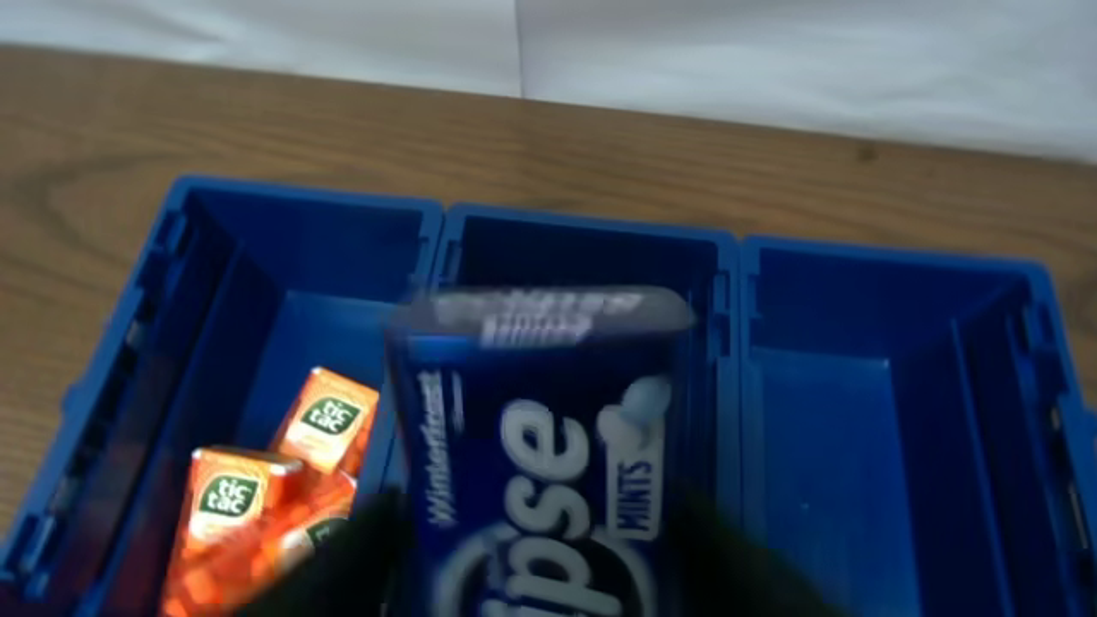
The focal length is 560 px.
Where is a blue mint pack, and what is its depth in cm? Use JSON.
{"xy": [540, 463], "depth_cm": 7.8}
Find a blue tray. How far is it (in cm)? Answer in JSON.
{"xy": [311, 199], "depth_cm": 20.0}
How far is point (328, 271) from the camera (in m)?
0.242
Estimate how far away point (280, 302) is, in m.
0.256
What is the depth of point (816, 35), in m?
0.249
